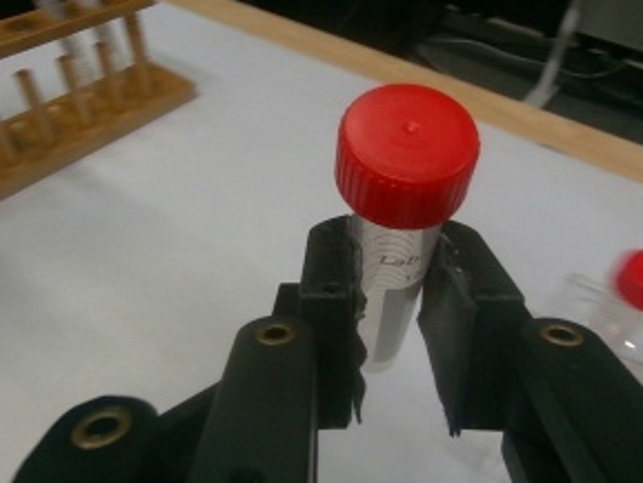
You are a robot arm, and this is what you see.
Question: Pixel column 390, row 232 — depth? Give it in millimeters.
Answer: About 77 mm from the camera.

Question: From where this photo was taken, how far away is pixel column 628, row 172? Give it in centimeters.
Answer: 42.9 cm from the camera.

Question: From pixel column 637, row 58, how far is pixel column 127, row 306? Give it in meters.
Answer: 2.082 m or so.

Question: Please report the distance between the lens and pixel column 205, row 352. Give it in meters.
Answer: Approximately 0.273 m.

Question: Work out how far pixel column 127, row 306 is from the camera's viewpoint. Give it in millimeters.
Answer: Roughly 293 mm from the viewpoint.

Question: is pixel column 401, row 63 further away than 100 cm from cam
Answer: no

